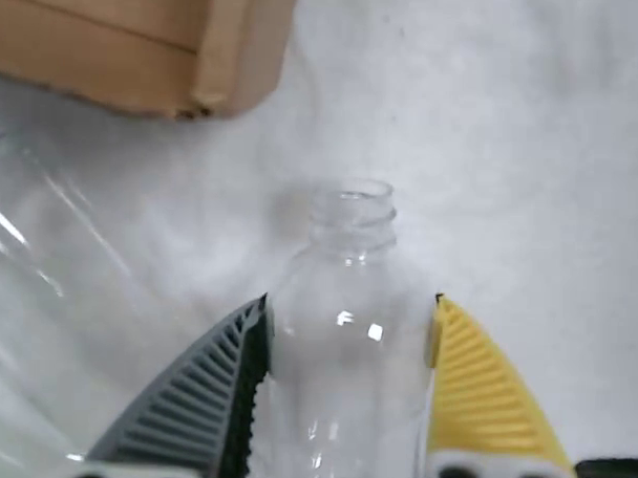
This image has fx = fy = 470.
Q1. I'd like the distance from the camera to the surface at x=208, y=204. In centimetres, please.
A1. 13.1

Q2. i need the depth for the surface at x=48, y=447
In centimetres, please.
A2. 16.2

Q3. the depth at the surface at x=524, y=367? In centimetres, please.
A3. 14.4

